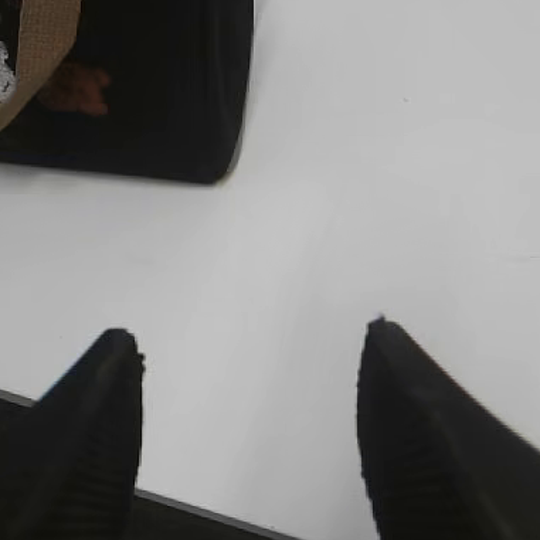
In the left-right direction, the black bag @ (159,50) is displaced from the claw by 4.2 centimeters left.
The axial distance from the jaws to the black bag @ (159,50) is 25.1 centimeters.
